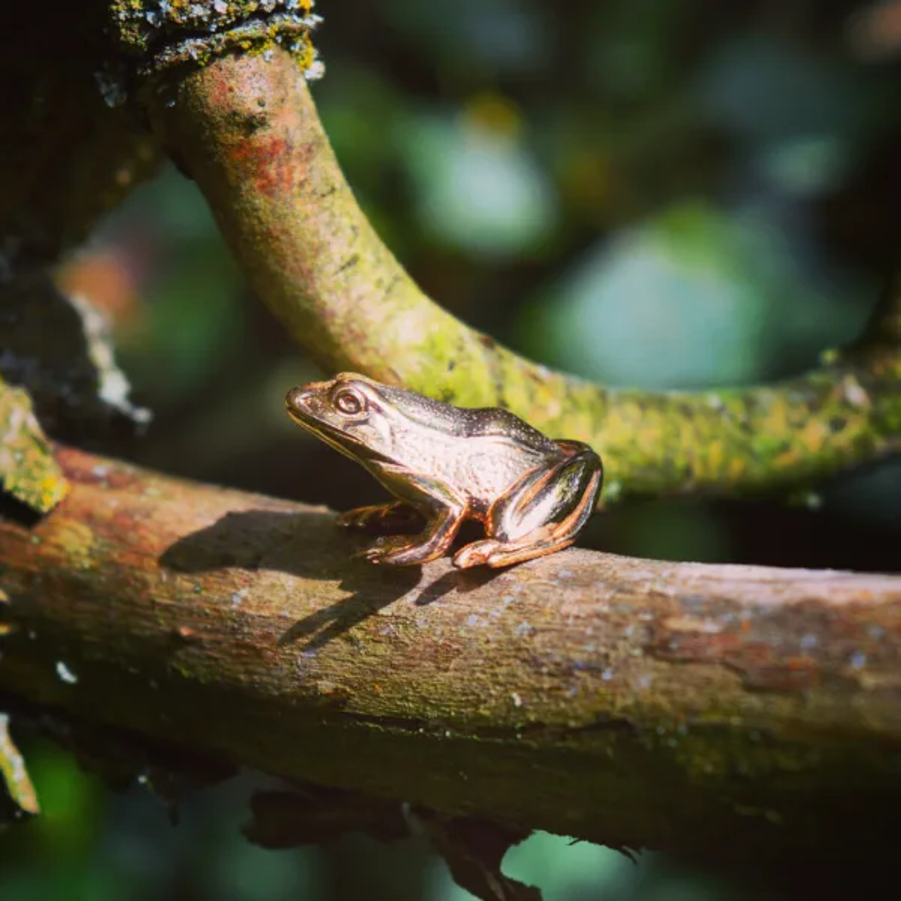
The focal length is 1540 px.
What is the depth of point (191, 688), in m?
0.154
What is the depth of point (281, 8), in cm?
14.7
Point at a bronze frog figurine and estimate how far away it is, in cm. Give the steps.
Pixel: (451, 472)
Endpoints: (289, 412), (586, 520)
Size in pixels = sqrt((586 - 289)^2 + (520 - 412)^2) = 316 px
Physical size ≈ 3.0 cm
Depth = focal length * physical size / size in pixels = 1540 * 3.0 / 316 = 14.6 cm
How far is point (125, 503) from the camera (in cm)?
16.6
